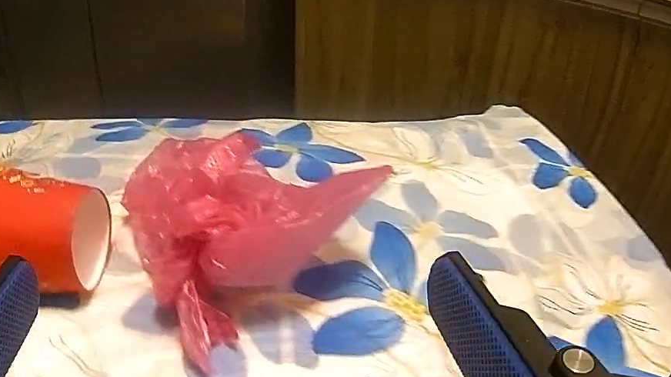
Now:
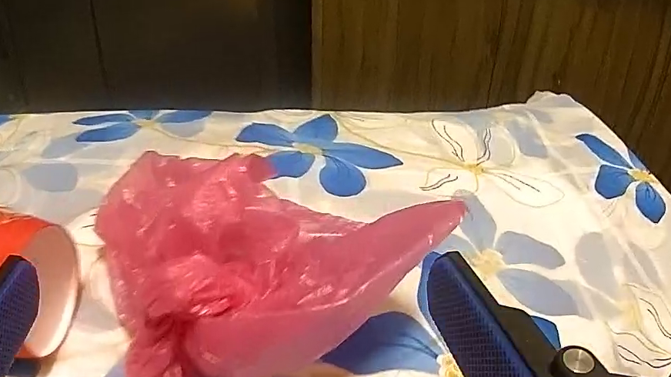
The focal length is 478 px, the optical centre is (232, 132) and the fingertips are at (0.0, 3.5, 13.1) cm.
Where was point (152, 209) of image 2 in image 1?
[173, 175]
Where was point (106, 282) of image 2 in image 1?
[130, 240]
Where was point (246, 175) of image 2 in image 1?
[242, 145]
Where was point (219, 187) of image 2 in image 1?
[223, 152]
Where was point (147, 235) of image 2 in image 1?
[171, 189]
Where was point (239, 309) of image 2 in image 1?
[237, 231]
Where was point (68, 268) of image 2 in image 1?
[104, 228]
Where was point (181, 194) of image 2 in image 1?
[196, 159]
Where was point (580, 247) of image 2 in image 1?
[513, 224]
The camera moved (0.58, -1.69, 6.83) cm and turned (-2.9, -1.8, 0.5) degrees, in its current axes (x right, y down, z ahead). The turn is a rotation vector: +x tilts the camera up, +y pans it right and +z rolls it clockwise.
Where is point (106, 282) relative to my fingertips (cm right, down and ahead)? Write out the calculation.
Match in image 1: (130, 240)
Lens distortion: small
With the camera's turn undone = (130, 240) rotated by (2.9, 1.8, -0.5) degrees = (147, 215)
Parallax in y = 215 - 282 = -67 px
Pixels from centre = 215 - 132 = 83 px
Depth = (focal length * move down - pixels from centre * move ahead) / parallax = (478 * (-1.69) - 83 * 6.83) / (-67) = (-807.82 - 566.89) / (-67) = -1374.71 / (-67) = 20.5 cm
Right of the camera ~ -5.8 cm
Down from the camera ~ 6.9 cm
From the fingertips = (right, down, depth) - fingertips = (-5.8, 6.9, 20.5) - (0.0, 3.5, 13.1) = (-5.8, 3.4, 7.4) cm
Between the fingers? no
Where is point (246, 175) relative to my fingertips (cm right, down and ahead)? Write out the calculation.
Match in image 1: (242, 145)
Lens distortion: small
With the camera's turn undone = (242, 145) rotated by (2.9, 1.8, -0.5) degrees = (257, 121)
Parallax in y = 121 - 175 = -54 px
Pixels from centre = 121 - 132 = -11 px
Depth = (focal length * move down - pixels from centre * move ahead) / parallax = (478 * (-1.69) - (-11) * 6.83) / (-54) = (-807.82 - (-75.13)) / (-54) = -732.69 / (-54) = 13.6 cm
Right of the camera = (x - centre x) * depth / focal length = (246 - 232) * 13.6 / 478 = 0.4 cm
Down from the camera = (y - centre y) * depth / focal length = (175 - 132) * 13.6 / 478 = 1.2 cm
From the fingertips = (right, down, depth) - fingertips = (0.4, 1.2, 13.6) - (0.0, 3.5, 13.1) = (0.4, -2.3, 0.5) cm
Between the fingers? no
